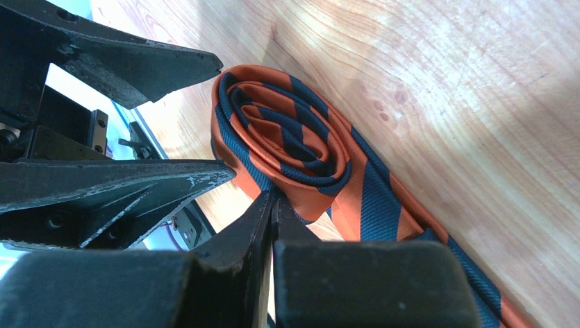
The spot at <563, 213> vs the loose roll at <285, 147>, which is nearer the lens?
the spot at <563, 213>

